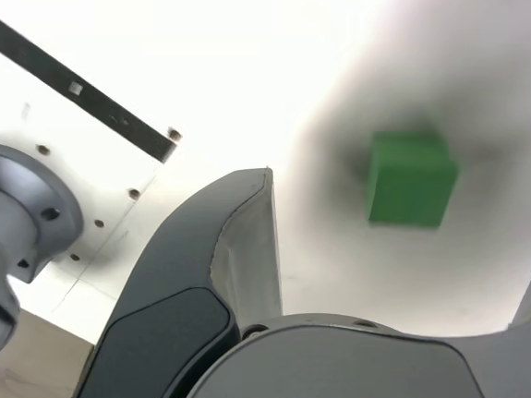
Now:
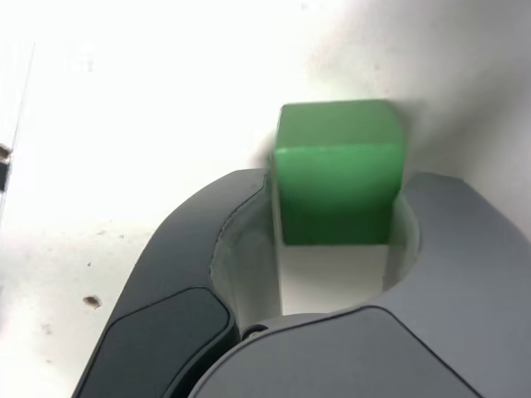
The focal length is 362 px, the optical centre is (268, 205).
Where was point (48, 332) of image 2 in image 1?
hidden
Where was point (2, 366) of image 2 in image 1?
[99, 292]
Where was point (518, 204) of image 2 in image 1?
[522, 221]
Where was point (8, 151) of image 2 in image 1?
[180, 136]
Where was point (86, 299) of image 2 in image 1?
hidden
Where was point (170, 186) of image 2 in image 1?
[289, 176]
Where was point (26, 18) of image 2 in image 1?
[233, 57]
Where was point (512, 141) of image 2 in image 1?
[527, 180]
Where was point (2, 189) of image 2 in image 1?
[163, 161]
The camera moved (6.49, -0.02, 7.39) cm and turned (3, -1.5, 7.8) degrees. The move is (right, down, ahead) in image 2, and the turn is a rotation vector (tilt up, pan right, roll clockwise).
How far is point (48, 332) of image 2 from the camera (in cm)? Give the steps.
Match in image 1: hidden, so can't triangulate
Depth ≈ 24.9 cm
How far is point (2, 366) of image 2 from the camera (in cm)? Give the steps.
Match in image 1: (99, 292)
Lens distortion: small
With the camera's turn undone = (99, 292) rotated by (-3, 1.5, -7.8) degrees = (122, 333)
Parallax in x = 122 - 2 = 120 px
Pixels from centre = 122 - 268 = -146 px
Depth = (focal length × move right - pixels from centre × move ahead) / parallax = (362 × 6.49 - (-146) × 7.39) / 120 = (2349.38 - (-1078.94)) / 120 = 3428.32 / 120 = 28.6 cm
